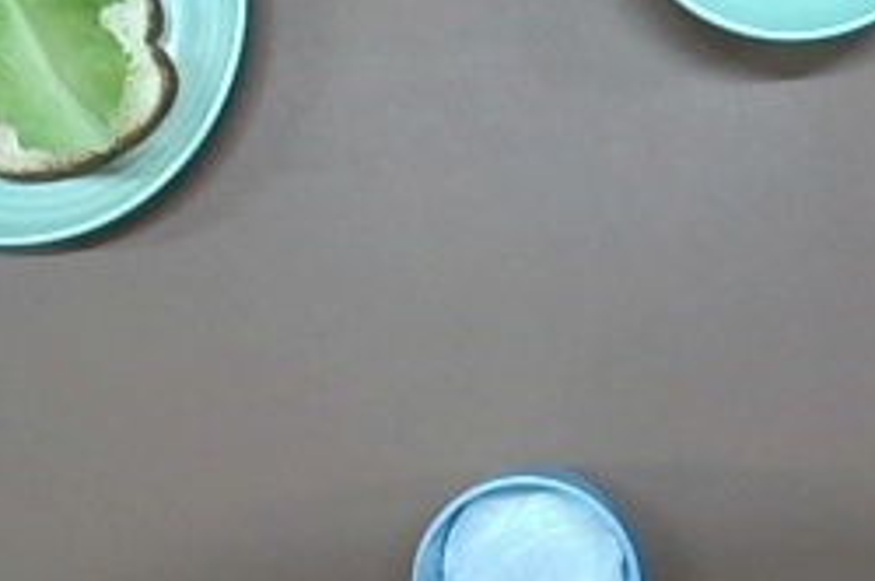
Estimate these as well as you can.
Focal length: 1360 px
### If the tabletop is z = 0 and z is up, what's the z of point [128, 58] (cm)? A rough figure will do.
Relative to the tabletop, the height of point [128, 58] is 2cm.

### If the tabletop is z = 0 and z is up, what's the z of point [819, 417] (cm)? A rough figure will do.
Point [819, 417] is 0cm above the tabletop.

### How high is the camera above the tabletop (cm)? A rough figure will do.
The camera is 56cm above the tabletop.

